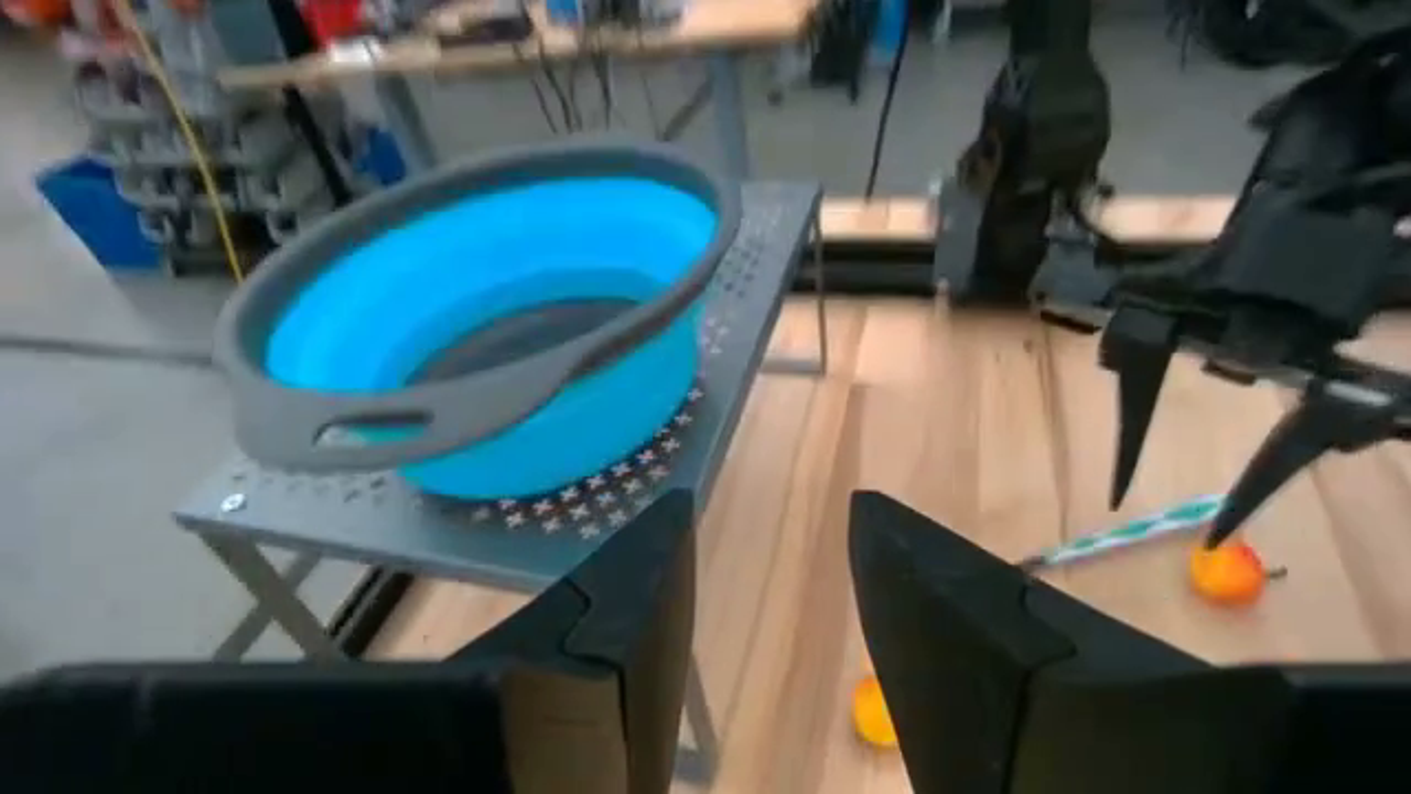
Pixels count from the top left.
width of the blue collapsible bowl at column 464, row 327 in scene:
15.1 cm
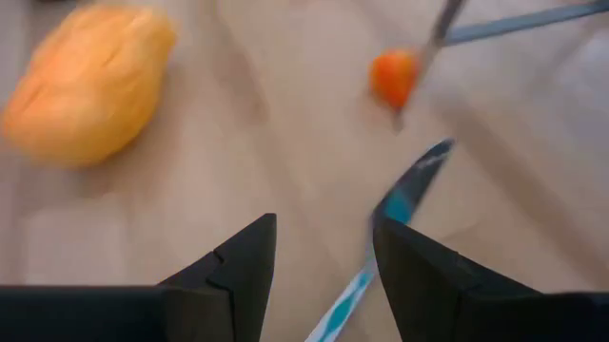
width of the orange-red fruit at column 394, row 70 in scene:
3.0 cm
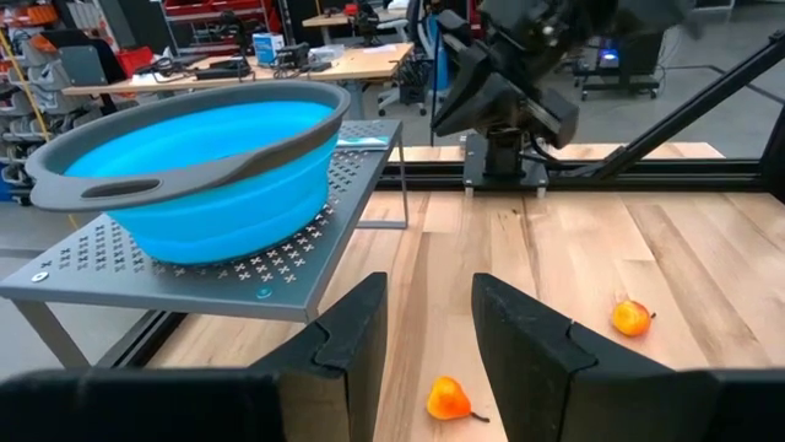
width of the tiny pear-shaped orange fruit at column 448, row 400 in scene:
3.1 cm
